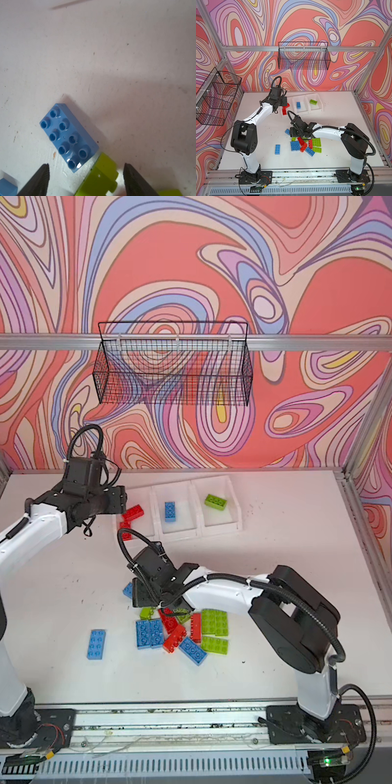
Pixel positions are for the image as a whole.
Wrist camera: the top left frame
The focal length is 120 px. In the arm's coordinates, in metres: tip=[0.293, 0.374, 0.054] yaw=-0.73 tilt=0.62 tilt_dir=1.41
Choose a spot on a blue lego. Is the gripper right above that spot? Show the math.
Blue lego: pixel (69, 138)
Going straight down, the gripper lands at: (91, 160)
Gap right in the image ≈ -0.022 m
Gap up in the image ≈ 0.020 m
Image right, in the arm's axes = (cos(yaw), sin(yaw)) = (cos(-0.73), sin(-0.73)) = (0.745, -0.667)
Image up, in the arm's axes = (-sin(yaw), cos(yaw)) = (0.667, 0.745)
Move = gap right × image right + gap up × image up = -0.022 × (0.745, -0.667) + 0.020 × (0.667, 0.745) = (-0.003, 0.030) m
Target = tip + move = (0.293, 0.374) + (-0.003, 0.030) = (0.290, 0.404) m
Distance to move = √((-0.003)² + 0.030²) = 0.030 m
Lined up (within 0.02 m)? 0.030 ≥ 0.02, so no
